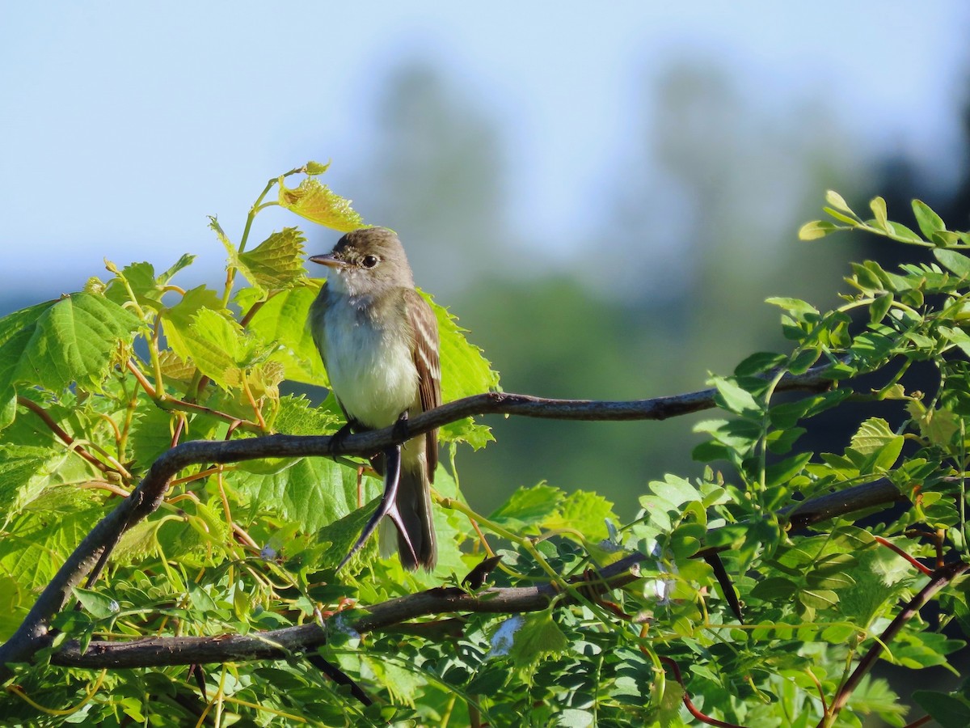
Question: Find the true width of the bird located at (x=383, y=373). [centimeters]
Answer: 4.9

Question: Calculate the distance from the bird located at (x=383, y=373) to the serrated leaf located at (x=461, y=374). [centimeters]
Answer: 9.7

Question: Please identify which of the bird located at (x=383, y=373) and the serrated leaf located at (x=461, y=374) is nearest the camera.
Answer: serrated leaf

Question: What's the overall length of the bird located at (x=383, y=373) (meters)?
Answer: 0.151

